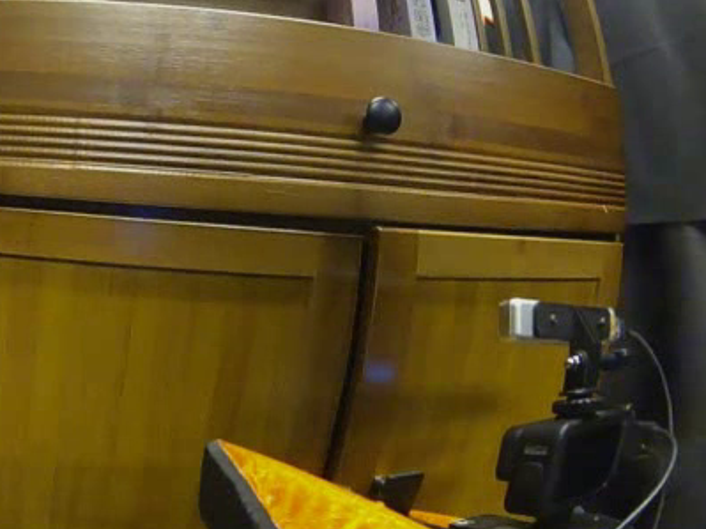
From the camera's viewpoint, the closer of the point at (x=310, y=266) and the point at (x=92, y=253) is the point at (x=92, y=253).
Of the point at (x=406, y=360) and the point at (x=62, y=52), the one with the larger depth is the point at (x=406, y=360).
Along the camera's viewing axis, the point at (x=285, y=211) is 35 cm out.
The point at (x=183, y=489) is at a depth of 34 cm.
